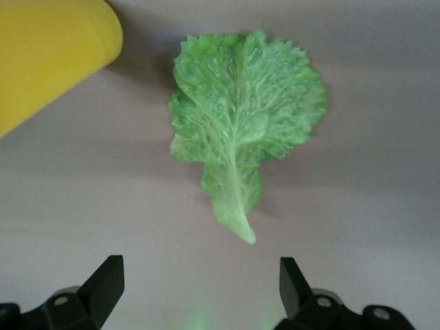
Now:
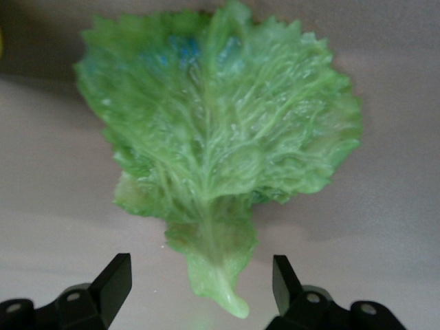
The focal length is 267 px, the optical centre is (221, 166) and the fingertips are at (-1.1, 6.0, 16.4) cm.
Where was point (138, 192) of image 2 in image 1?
[185, 148]
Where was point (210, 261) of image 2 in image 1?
[233, 193]
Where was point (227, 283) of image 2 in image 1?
[243, 212]
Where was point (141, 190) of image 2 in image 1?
[188, 146]
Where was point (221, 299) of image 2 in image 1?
[238, 226]
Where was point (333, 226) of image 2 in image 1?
[313, 179]
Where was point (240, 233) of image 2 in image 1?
[253, 178]
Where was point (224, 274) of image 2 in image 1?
[242, 204]
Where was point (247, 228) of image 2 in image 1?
[257, 175]
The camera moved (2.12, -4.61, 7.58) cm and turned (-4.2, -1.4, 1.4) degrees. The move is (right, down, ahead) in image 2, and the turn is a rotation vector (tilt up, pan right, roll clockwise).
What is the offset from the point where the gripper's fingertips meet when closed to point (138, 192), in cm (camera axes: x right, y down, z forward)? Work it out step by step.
In image 1: (185, 148)
Lens distortion: small
With the camera's turn undone = (185, 148) rotated by (4.2, 1.4, -1.4) degrees = (191, 129)
Shift in y = 129 - 192 = -63 px
Pixels from centre = 129 - 166 = -37 px
Depth = (focal length * move down - pixels from centre * move ahead) / shift = (267 * (-4.61) - (-37) * 7.58) / (-63) = (-1230.87 - (-280.46)) / (-63) = -950.41 / (-63) = 15.1 cm
Right of the camera = (x - centre x) * depth / focal length = (138 - 221) * 15.1 / 267 = -4.7 cm
Down from the camera = (y - centre y) * depth / focal length = (192 - 166) * 15.1 / 267 = 1.5 cm
From the fingertips = (right, down, depth) - fingertips = (-4.7, 1.5, 15.1) - (-1.1, 6.0, 16.4) = (-3.6, -4.5, -1.3) cm
If I closed now, would that point be between the fingertips? no
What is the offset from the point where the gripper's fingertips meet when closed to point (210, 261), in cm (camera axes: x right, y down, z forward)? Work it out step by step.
In image 1: (233, 193)
Lens distortion: small
With the camera's turn undone = (233, 193) rotated by (4.2, 1.4, -1.4) degrees = (240, 173)
Shift in y = 173 - 261 = -88 px
Pixels from centre = 173 - 166 = 7 px
Depth = (focal length * move down - pixels from centre * move ahead) / shift = (267 * (-4.61) - 7 * 7.58) / (-88) = (-1230.87 - 53.06) / (-88) = -1283.93 / (-88) = 14.6 cm
Right of the camera = (x - centre x) * depth / focal length = (210 - 221) * 14.6 / 267 = -0.6 cm
Down from the camera = (y - centre y) * depth / focal length = (261 - 166) * 14.6 / 267 = 5.2 cm
From the fingertips = (right, down, depth) - fingertips = (-0.6, 5.2, 14.6) - (-1.1, 6.0, 16.4) = (0.5, -0.8, -1.8) cm
If I closed now, would that point be between the fingertips? yes
